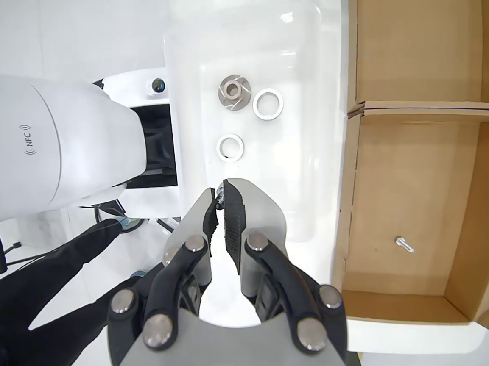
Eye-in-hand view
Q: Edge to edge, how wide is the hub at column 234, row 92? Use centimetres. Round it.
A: 6
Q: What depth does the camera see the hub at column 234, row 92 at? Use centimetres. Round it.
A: 33
